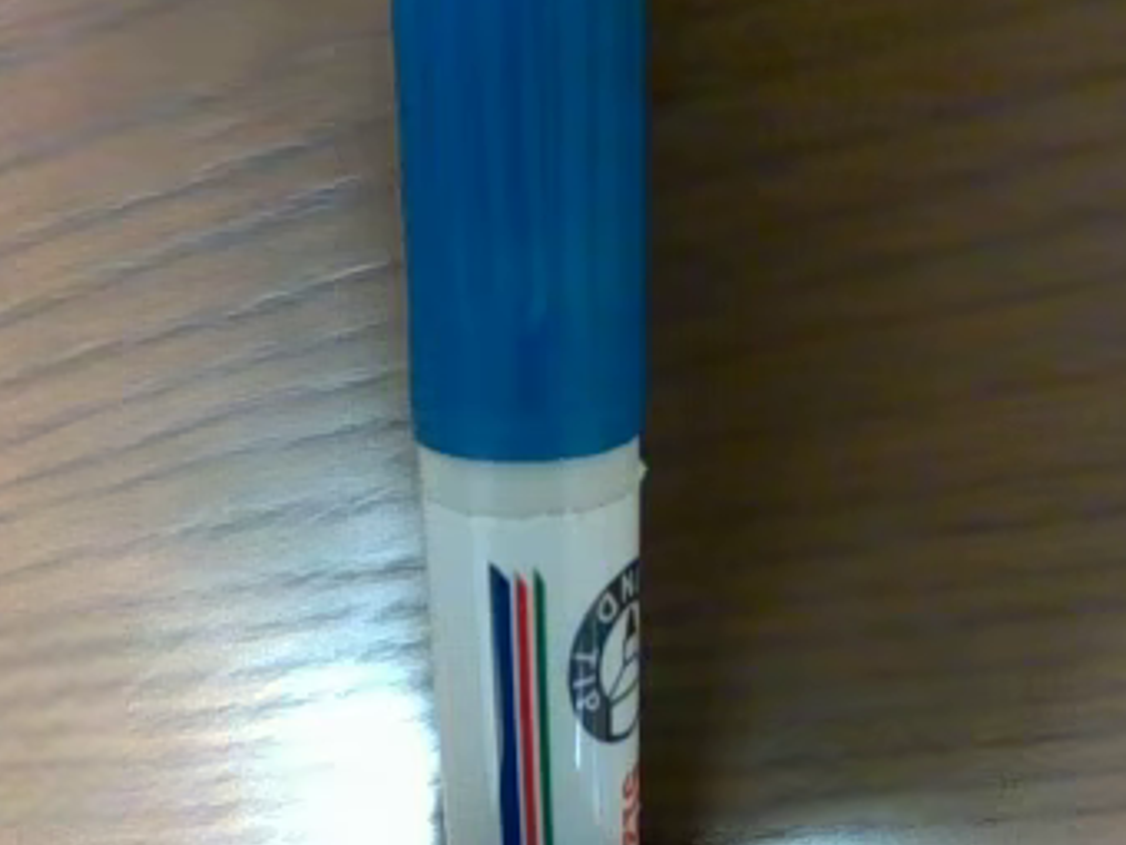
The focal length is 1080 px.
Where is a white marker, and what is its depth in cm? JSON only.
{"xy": [521, 44], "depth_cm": 6.1}
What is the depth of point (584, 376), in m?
0.068
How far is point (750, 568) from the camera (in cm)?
8.6
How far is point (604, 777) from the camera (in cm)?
7.6
